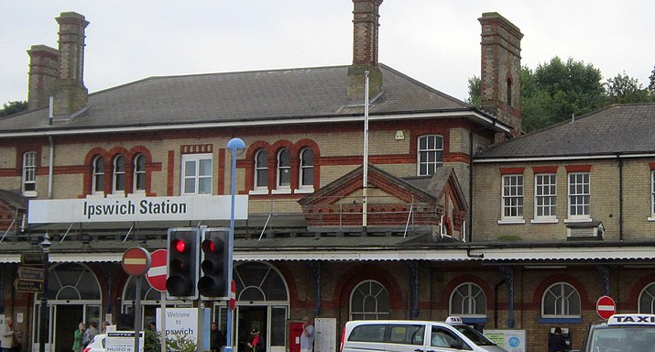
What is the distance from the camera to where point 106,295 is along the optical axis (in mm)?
39454

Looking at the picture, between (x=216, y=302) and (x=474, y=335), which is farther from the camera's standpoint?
(x=216, y=302)

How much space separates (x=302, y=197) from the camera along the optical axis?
39872 millimetres

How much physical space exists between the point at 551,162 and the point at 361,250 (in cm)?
768

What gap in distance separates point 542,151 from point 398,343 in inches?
436

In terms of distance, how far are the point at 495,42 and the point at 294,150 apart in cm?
779

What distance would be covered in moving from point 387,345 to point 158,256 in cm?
1037

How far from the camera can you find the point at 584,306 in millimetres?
34026

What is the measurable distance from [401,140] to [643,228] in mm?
8217

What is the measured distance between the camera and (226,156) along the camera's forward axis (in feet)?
137

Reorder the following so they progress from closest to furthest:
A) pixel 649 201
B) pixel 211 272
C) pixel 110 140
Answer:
1. pixel 211 272
2. pixel 649 201
3. pixel 110 140

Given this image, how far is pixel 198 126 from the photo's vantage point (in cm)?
4149

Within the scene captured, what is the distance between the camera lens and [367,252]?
3430 centimetres

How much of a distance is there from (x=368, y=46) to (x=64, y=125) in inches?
446

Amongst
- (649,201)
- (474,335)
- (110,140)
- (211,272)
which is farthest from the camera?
(110,140)

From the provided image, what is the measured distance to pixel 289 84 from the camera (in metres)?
43.6

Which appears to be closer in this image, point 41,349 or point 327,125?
point 41,349

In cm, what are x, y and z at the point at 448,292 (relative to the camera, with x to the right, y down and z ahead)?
(357, 345, 3574)

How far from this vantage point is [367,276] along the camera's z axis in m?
36.5

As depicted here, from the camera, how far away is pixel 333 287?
3659 centimetres

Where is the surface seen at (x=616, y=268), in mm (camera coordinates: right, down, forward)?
(8156, 2604, 33751)

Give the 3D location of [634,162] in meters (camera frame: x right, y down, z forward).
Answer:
(9.52, -0.41, 37.08)

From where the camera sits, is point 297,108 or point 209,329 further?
point 297,108
